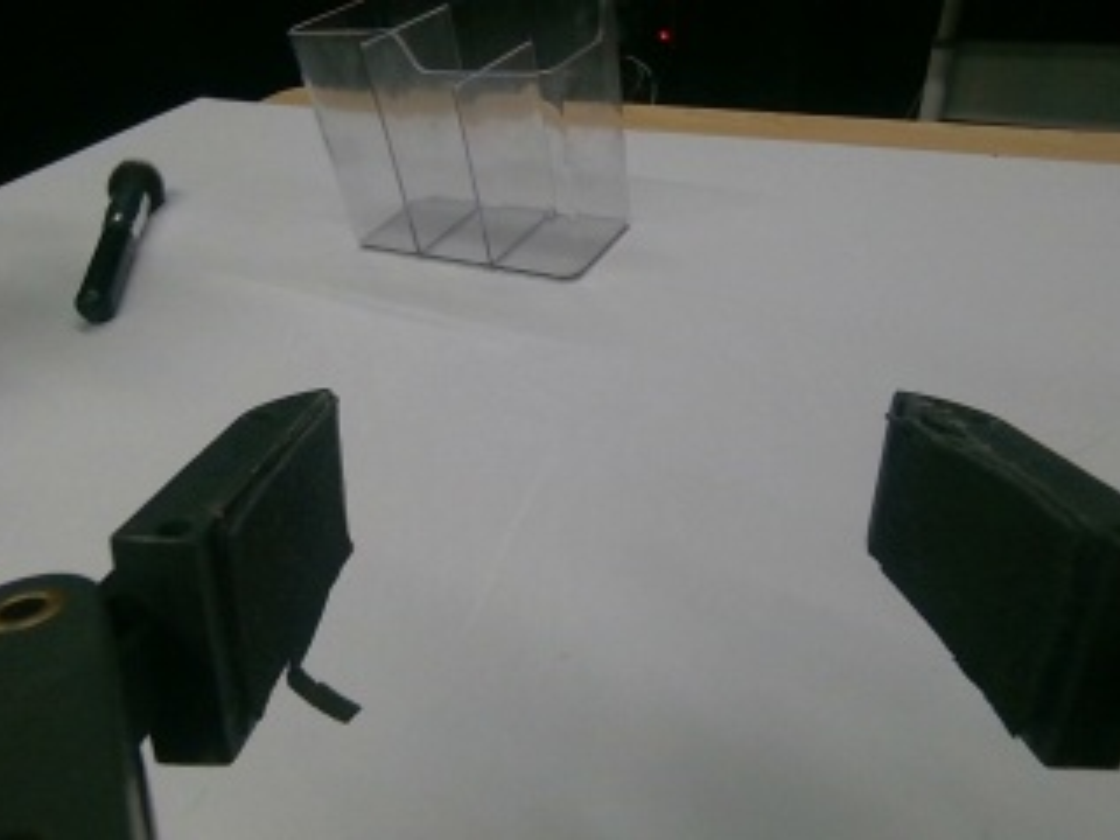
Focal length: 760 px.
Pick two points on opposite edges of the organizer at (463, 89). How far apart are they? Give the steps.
Physical size ≈ 13.1 cm
Edge pixels: (327, 140), (621, 140)
Size in the image = 621 − 327 = 294 px
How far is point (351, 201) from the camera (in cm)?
35.9
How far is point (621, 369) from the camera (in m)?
0.273
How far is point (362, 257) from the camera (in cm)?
37.0
